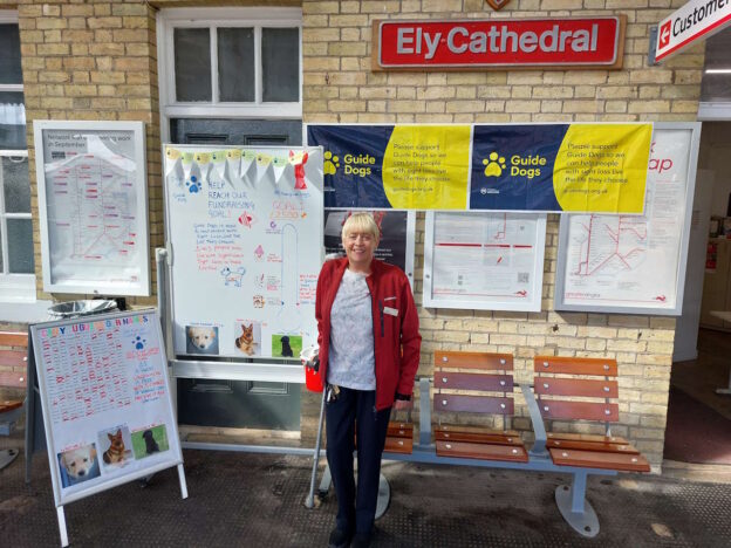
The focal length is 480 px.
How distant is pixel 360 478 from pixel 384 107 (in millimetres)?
2417

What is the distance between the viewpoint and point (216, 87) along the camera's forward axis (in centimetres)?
363

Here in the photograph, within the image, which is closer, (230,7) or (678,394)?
(230,7)

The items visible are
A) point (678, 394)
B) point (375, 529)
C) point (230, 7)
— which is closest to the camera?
point (375, 529)

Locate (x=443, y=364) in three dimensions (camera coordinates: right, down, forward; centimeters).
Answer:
(53, 62, 330)

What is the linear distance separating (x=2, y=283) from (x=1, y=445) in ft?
4.28

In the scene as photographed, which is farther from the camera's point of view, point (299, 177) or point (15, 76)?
point (15, 76)

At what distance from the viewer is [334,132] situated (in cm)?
338

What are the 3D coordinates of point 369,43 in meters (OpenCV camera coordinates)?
(0.03, -1.59, 3.34)

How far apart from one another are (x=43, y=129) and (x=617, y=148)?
13.4ft

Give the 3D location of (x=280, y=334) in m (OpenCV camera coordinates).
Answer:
(-0.59, 0.42, 3.33)

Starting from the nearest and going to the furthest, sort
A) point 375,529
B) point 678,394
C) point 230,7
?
point 375,529 → point 230,7 → point 678,394

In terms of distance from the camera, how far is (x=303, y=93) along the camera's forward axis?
344 centimetres

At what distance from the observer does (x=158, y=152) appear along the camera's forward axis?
3662mm

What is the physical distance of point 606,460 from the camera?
283cm

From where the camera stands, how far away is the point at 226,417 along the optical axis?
4008 millimetres

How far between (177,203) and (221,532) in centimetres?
209

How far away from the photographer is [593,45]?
3.18m

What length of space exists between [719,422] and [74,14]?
625 centimetres

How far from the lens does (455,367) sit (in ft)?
10.8

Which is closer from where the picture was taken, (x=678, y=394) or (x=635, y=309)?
(x=635, y=309)

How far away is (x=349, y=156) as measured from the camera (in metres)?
3.40

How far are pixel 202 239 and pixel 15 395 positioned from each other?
2303mm
